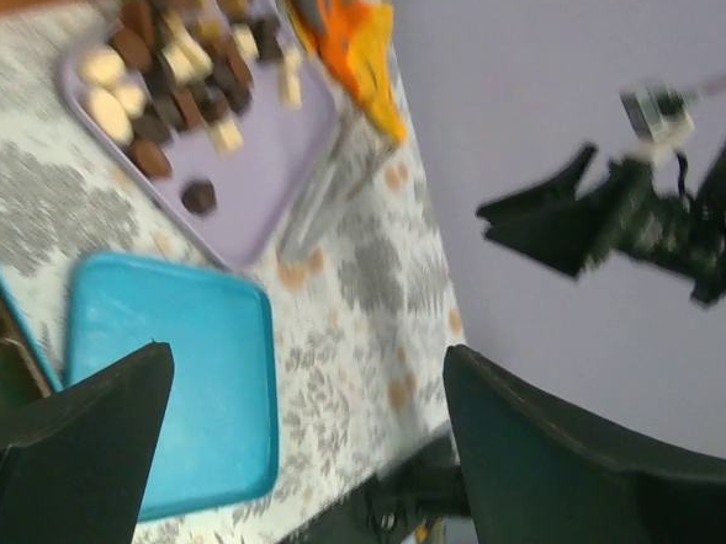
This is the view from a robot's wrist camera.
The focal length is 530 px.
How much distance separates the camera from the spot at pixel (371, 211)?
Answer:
27 inches.
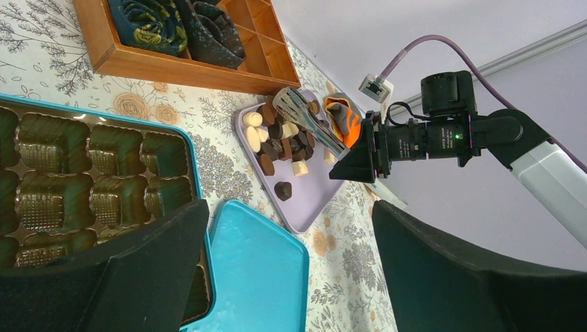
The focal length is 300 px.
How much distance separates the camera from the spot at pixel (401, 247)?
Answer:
4 inches.
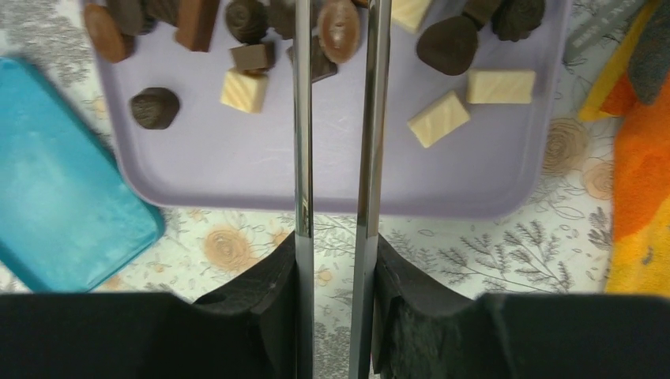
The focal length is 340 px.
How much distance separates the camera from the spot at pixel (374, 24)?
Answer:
4 inches.
